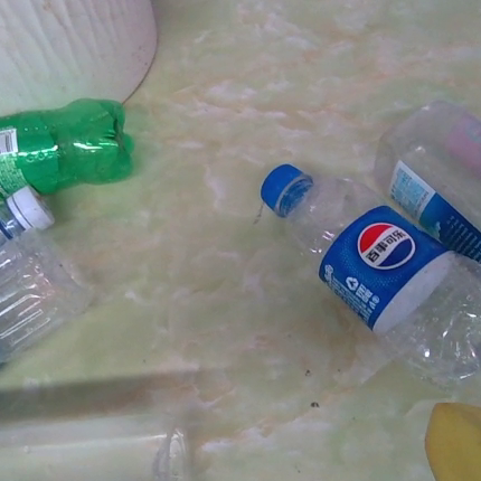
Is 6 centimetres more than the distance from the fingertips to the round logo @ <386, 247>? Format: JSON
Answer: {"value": false}
